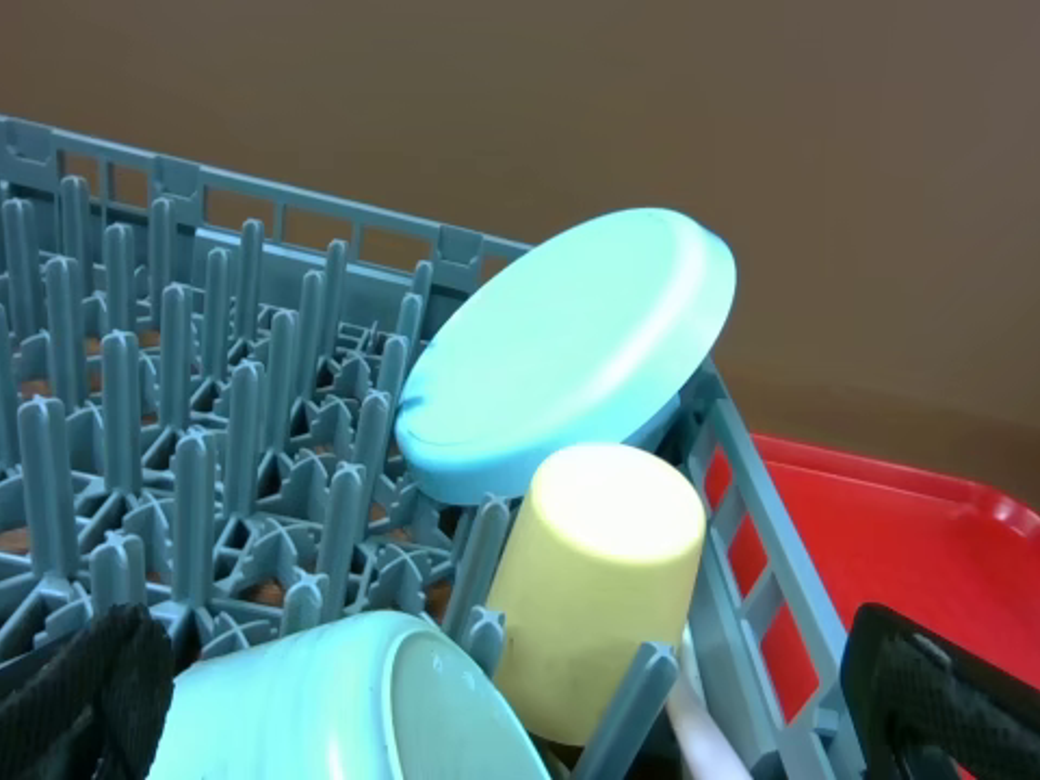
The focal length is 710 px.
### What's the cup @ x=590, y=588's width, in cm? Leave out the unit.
6.4

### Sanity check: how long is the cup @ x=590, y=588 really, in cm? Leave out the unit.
10.2

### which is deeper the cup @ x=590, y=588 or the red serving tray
red serving tray

